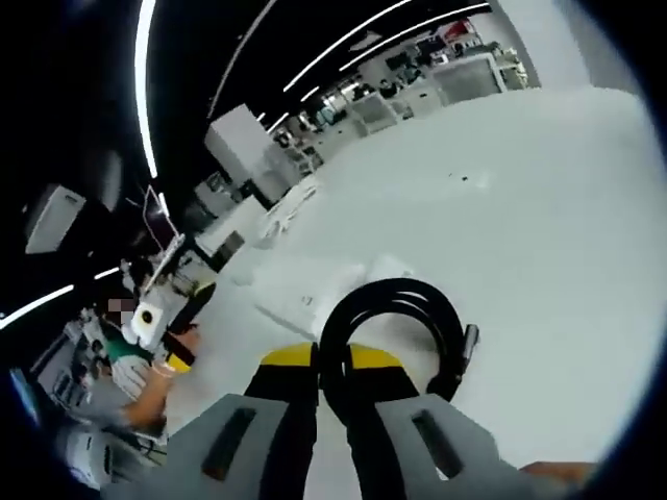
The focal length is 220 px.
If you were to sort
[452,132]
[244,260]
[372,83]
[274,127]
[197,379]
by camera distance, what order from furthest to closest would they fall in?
[274,127]
[372,83]
[244,260]
[452,132]
[197,379]

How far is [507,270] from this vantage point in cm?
14.2

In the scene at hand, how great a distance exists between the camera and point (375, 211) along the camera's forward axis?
1.144 feet

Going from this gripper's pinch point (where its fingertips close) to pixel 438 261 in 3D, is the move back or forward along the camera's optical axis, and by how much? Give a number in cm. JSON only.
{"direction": "forward", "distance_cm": 7.2}

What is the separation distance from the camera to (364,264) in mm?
270

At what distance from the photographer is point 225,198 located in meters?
5.358

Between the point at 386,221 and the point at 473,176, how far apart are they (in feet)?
0.490

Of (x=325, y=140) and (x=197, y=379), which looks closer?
(x=197, y=379)

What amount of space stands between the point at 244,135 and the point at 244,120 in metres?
0.417

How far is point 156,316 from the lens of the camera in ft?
0.842

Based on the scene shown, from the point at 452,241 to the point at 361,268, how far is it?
0.114 meters

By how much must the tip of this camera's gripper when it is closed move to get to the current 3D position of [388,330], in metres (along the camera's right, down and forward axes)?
(0.038, 0.017, 0.054)

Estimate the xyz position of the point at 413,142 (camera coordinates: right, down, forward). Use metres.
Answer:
(0.210, -0.280, 0.501)

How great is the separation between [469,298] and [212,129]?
5380mm

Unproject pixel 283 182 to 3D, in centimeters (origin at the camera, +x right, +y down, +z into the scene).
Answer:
(-109.3, -148.2, 469.5)

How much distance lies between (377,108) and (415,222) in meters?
2.545

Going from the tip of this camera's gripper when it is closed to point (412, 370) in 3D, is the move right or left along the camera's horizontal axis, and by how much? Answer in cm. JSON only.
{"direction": "right", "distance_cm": 4.8}

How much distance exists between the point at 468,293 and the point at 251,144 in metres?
5.087

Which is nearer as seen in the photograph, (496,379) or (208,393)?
(496,379)

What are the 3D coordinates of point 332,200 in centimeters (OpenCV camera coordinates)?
(0.0, -11.4, 50.8)

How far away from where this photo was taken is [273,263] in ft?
1.482

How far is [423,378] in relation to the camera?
129mm

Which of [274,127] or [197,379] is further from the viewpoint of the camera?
[274,127]

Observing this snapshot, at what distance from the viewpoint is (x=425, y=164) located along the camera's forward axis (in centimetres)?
36.8

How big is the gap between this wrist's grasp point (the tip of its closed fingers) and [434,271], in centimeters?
11.5

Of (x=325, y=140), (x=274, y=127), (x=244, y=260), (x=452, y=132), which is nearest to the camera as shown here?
(x=452, y=132)

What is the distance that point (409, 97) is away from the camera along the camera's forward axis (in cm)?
189.3
